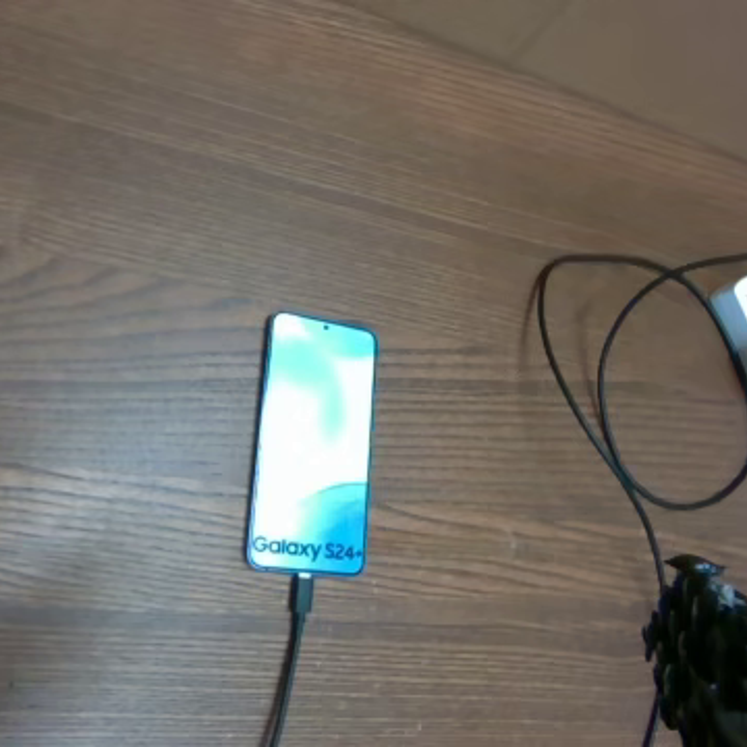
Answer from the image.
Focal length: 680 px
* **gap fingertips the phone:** 325 mm
